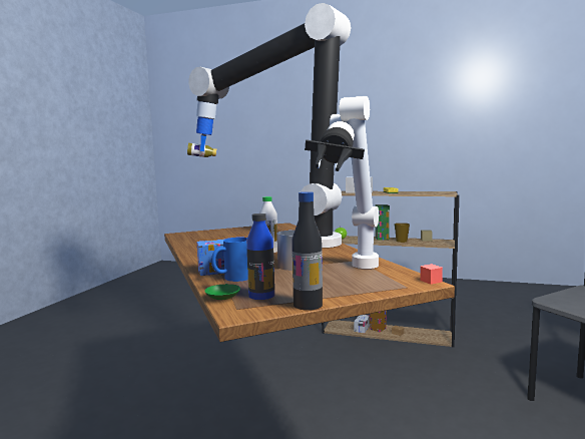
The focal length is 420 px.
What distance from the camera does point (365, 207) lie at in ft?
3.578

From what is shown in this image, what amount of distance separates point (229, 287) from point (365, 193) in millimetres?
410

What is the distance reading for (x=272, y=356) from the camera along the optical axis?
2.342 m

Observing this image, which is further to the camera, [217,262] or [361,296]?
[217,262]

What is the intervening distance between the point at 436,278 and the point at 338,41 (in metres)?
0.786

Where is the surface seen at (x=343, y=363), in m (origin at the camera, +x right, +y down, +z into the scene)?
(0.270, 0.765, 2.240)

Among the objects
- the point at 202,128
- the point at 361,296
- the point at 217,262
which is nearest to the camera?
the point at 361,296

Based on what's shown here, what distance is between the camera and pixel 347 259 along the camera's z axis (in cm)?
123.6

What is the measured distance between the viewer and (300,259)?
2.703 feet

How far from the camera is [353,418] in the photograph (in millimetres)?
1773

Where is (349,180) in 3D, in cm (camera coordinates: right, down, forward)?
(33.9, -23.1, 251.2)

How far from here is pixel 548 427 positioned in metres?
1.673

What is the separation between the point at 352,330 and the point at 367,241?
1653 millimetres

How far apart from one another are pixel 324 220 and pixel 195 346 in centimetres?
149.2

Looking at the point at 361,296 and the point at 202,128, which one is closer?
the point at 361,296

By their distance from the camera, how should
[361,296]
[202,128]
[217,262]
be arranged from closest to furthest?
[361,296], [217,262], [202,128]

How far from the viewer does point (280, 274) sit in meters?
1.094

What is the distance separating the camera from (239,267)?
1.036 meters

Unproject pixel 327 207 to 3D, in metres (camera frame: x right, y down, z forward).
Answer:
(0.113, -0.037, 1.364)

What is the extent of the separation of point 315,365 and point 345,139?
5.300ft

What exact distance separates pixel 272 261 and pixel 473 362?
1.765 m

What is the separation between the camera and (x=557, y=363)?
216.9 cm
